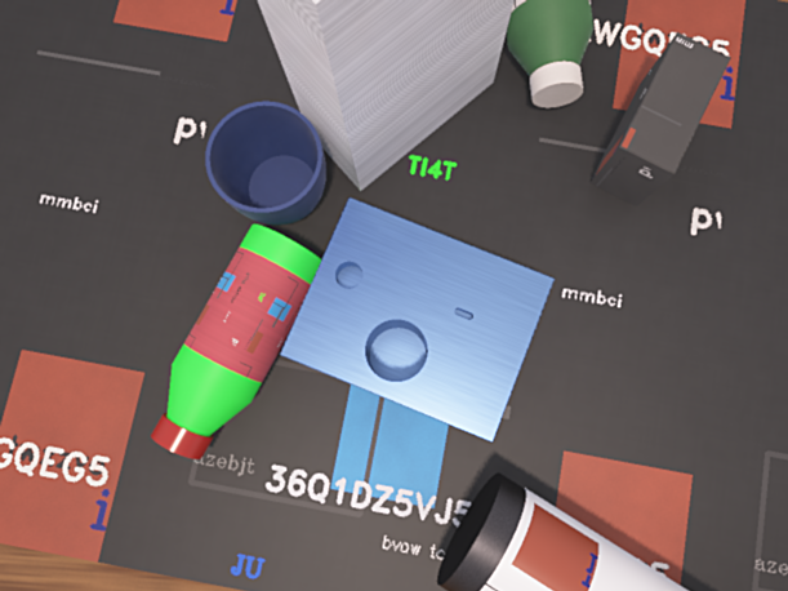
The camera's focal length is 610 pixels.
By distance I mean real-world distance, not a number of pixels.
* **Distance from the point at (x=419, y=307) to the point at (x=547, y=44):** 175 mm
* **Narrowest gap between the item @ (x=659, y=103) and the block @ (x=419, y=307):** 83 mm
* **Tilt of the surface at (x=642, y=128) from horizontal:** 0°
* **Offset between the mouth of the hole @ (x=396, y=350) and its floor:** 38 mm
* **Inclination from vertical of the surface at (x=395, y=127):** 0°
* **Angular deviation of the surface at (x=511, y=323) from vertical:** 90°
